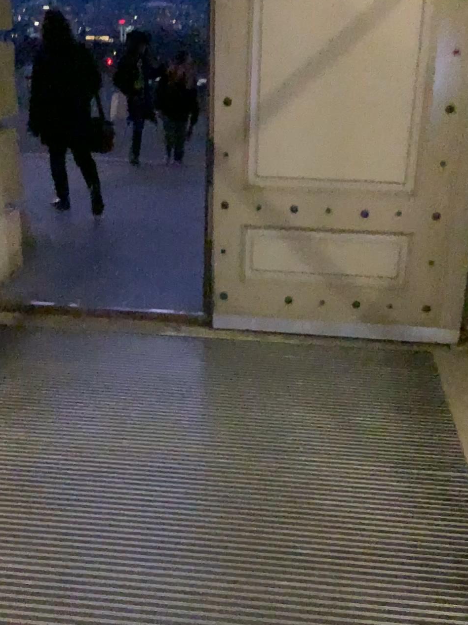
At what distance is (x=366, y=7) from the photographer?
382 cm

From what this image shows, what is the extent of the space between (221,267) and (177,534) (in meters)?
1.99

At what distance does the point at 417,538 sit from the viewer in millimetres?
2627

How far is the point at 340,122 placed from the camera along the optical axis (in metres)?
4.01

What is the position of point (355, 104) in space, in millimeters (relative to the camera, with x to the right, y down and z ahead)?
(610, -1047, 3968)

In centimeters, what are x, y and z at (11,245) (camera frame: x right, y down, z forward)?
(-140, -42, 498)

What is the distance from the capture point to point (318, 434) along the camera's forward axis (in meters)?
3.31

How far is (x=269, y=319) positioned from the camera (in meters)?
4.40

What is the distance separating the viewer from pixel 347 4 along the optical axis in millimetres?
3823

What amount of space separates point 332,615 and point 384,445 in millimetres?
1086

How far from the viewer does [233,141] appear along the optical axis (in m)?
4.12

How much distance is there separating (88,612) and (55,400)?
143 centimetres

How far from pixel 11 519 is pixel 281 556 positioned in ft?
3.04

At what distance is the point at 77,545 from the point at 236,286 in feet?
6.86

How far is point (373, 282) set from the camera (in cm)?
426

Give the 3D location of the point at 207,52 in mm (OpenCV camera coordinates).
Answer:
(-137, -1323, 4024)

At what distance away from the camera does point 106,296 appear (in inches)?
185

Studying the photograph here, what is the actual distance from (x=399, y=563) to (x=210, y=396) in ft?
4.48
